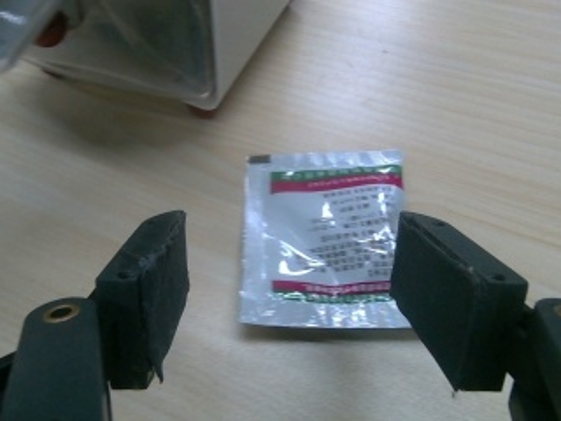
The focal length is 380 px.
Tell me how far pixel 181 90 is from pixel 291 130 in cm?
5.8

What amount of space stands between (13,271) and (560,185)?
238 millimetres

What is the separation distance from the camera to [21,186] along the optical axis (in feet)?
0.529

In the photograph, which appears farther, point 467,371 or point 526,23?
point 526,23

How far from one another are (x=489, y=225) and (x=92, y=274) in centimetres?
16.3

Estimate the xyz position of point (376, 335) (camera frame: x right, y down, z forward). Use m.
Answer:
(0.033, 0.044, 0.136)

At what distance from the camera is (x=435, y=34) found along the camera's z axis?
252 millimetres

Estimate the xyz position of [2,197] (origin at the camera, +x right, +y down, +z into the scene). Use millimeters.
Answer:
(-121, -6, 157)

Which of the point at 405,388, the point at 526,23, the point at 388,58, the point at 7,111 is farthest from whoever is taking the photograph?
the point at 526,23

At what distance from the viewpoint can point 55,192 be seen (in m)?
0.161

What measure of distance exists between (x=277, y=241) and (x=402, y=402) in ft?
0.224

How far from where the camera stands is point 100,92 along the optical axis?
0.200 meters

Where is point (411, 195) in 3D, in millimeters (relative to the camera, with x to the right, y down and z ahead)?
(57, -7, 173)

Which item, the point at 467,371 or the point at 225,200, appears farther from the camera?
the point at 225,200

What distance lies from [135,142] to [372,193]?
0.113 m

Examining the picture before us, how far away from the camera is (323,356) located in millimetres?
130

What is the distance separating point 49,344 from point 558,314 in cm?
8.0

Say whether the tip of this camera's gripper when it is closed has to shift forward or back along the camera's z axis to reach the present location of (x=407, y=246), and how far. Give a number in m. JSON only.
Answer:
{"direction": "back", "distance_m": 0.020}

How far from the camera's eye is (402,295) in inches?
3.73

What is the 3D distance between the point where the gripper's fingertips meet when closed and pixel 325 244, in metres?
0.039

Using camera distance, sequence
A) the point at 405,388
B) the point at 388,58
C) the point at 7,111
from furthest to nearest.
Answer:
the point at 388,58 > the point at 7,111 > the point at 405,388

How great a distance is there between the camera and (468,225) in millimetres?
166

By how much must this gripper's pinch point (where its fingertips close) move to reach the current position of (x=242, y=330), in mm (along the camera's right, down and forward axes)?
(-15, 36, 20)

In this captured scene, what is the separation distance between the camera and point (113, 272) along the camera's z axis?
0.068 metres

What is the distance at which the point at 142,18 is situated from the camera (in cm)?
14.4

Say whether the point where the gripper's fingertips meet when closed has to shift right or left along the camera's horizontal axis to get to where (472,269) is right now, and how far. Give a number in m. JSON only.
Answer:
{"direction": "right", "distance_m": 0.034}

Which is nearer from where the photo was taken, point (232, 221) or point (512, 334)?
point (512, 334)
